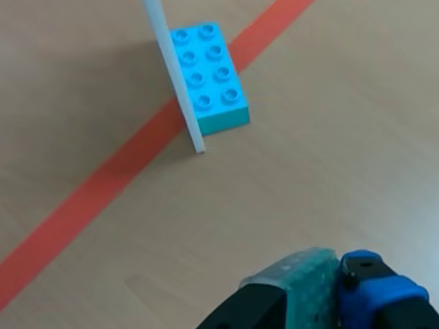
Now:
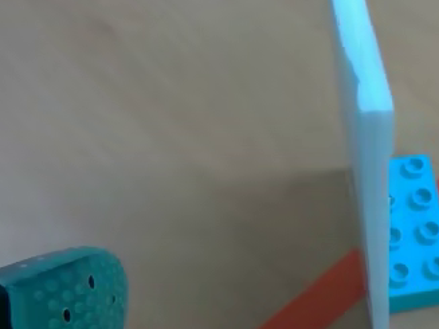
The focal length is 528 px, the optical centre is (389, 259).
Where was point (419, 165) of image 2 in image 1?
[210, 30]
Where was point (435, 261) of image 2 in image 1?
[228, 91]
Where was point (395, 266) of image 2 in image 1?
[200, 97]
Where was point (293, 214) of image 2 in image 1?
[124, 75]
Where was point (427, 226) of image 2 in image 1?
[220, 70]
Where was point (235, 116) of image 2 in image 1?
[62, 4]
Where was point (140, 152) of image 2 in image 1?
out of view
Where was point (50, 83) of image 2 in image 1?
out of view
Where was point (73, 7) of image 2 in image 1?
out of view
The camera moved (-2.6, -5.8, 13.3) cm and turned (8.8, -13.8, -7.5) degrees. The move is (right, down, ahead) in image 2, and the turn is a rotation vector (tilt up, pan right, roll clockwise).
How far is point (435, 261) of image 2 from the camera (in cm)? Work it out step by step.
Match in image 1: (228, 91)
Lens distortion: small
Without the rotation = (228, 91) rotated by (-8.8, 13.8, 7.5) degrees = (379, 171)
Parallax in y = 171 - 261 = -90 px
Pixels from centre = 171 - 259 = -88 px
Depth = (focal length × move down - pixels from centre × move ahead) / parallax = (528 × (-5.8) - (-88) × 13.3) / (-90) = (-3062.4 - (-1170.4)) / (-90) = -1892 / (-90) = 21.0 cm
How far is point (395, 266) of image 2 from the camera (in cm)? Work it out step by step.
Match in image 1: (200, 97)
Lens distortion: small
Without the rotation = (200, 97) rotated by (-8.8, 13.8, 7.5) degrees = (354, 175)
Parallax in y = 175 - 266 = -91 px
Pixels from centre = 175 - 259 = -84 px
Depth = (focal length × move down - pixels from centre × move ahead) / parallax = (528 × (-5.8) - (-84) × 13.3) / (-91) = (-3062.4 - (-1117.2)) / (-91) = -1945.2 / (-91) = 21.4 cm
